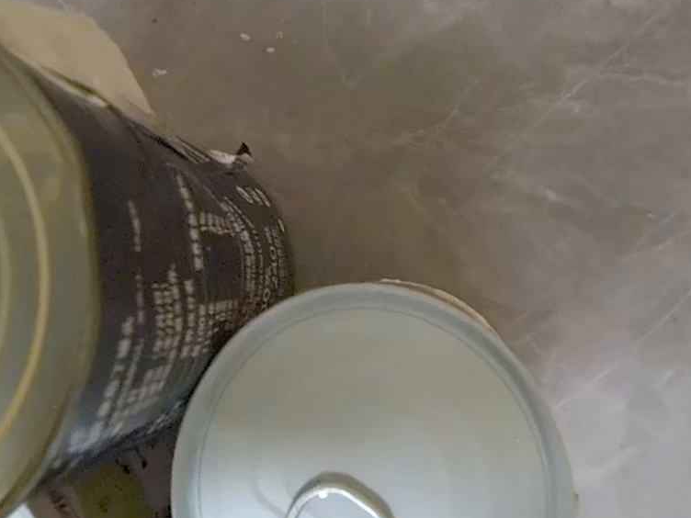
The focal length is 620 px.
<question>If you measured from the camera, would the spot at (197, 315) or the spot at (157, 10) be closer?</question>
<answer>spot at (197, 315)</answer>
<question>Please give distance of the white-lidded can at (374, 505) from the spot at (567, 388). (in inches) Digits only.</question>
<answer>3.0</answer>
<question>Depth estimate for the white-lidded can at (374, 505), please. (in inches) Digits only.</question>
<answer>4.6</answer>
